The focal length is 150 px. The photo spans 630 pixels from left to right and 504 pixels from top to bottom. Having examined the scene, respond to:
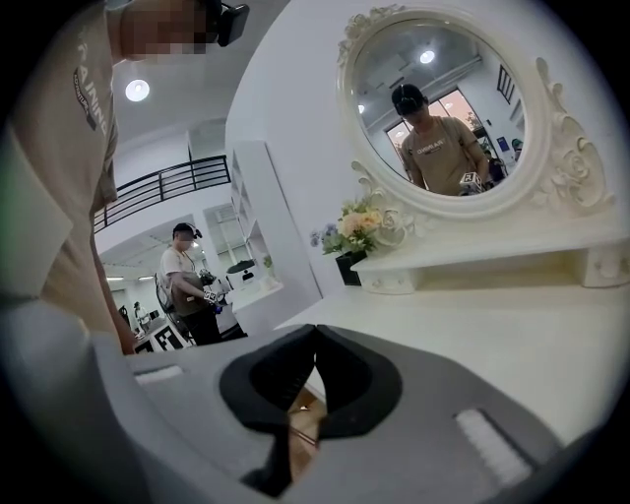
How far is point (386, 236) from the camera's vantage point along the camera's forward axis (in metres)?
0.453

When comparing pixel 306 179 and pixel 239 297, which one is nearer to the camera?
pixel 306 179

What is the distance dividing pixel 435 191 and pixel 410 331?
347 millimetres

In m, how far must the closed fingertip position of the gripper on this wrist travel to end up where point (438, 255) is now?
0.328

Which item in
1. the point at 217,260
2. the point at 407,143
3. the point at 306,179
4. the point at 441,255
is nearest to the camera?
the point at 441,255

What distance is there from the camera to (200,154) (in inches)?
117.79

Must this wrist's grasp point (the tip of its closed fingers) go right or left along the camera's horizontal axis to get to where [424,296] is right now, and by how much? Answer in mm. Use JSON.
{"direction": "right", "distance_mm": 274}

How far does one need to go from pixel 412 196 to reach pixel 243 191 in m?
1.247

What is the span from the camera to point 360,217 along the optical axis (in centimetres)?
42.9

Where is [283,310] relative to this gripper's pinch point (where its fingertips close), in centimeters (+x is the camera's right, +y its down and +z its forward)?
(-21.0, 38.0, 89.5)

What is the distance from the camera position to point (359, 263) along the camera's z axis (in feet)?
1.590

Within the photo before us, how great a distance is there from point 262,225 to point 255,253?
29.56 inches

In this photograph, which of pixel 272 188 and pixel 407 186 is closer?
pixel 407 186

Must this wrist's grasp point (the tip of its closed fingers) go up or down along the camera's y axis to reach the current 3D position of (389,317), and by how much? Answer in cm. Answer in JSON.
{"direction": "down", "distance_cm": 10.2}

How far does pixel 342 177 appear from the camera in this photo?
1.868 feet

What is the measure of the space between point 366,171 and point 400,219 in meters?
0.184

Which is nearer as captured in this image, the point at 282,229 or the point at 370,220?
the point at 370,220

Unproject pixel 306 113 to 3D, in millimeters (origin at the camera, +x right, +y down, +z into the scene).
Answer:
(-39, -665, 580)

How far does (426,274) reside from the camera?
13.63 inches

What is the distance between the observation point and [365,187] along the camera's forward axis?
464 millimetres

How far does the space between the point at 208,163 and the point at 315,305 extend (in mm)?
4329

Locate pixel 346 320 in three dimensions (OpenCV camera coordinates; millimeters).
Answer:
(85, 186, 364)

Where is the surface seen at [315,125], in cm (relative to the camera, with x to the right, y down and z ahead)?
(0.4, -57.1, 57.0)

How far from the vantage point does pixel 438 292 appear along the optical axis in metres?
0.289

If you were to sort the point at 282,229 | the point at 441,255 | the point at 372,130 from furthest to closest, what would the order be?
the point at 282,229 → the point at 372,130 → the point at 441,255

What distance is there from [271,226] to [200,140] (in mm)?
4570

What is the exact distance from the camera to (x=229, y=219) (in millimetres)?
3508
